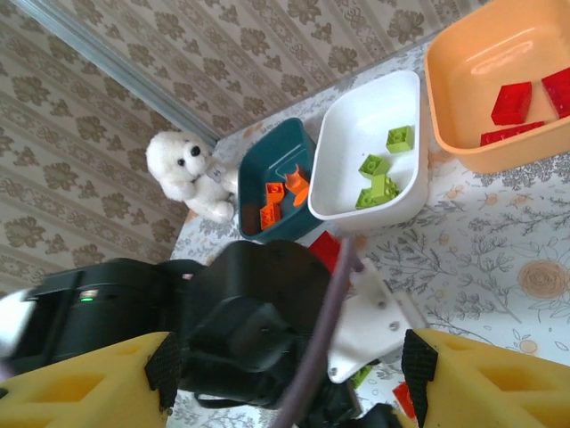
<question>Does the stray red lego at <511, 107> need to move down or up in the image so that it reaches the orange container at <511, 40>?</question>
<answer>Up</answer>
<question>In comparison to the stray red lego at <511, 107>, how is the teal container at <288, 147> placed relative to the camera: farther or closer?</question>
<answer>Farther</answer>
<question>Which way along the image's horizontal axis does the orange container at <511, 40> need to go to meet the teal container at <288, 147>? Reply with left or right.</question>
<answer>Left</answer>
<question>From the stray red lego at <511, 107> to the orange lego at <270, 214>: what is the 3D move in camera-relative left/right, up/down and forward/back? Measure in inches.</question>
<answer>Left: 11.7 inches; down: 5.0 inches; forward: 8.6 inches</answer>
